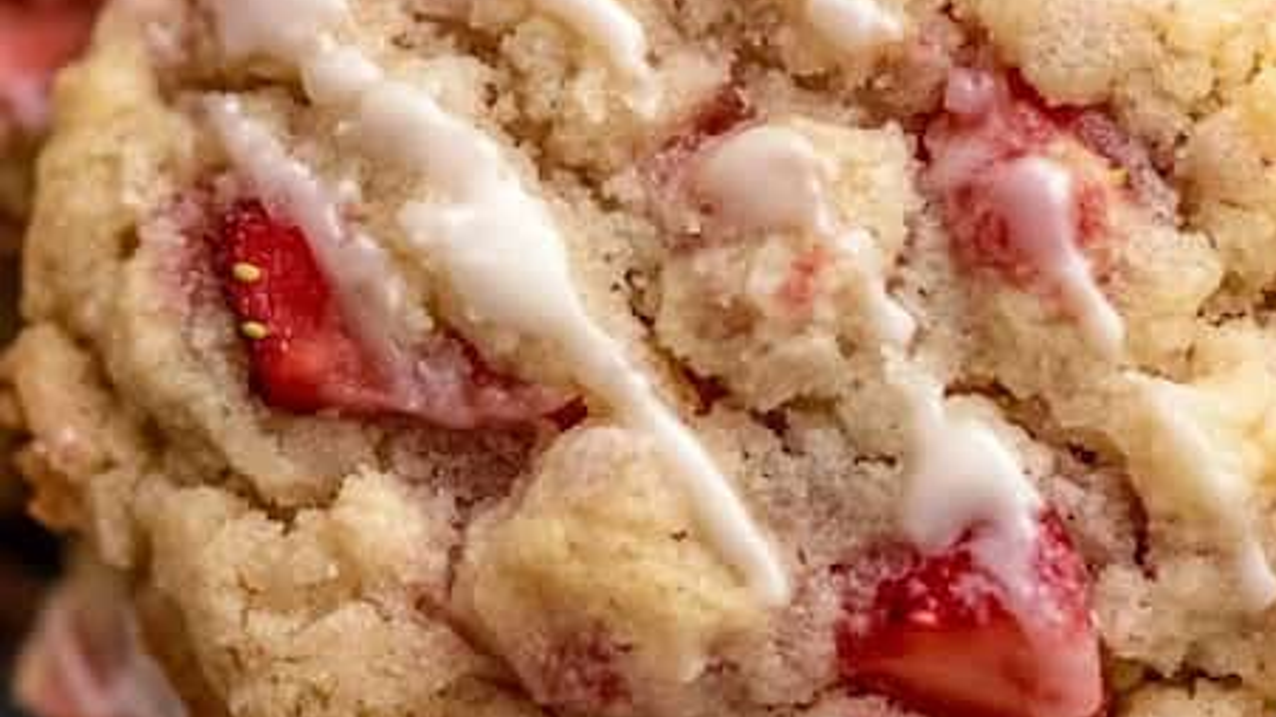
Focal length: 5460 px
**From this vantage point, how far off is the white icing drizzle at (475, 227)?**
Approximately 27.1 cm.

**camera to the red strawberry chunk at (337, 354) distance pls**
Around 27.4 cm.

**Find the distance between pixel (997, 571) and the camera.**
It's roughly 26.7 cm from the lens.

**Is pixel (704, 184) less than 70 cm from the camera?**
Yep.

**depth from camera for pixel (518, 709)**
About 27.4 cm from the camera.

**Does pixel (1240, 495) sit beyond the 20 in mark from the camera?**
Nope.

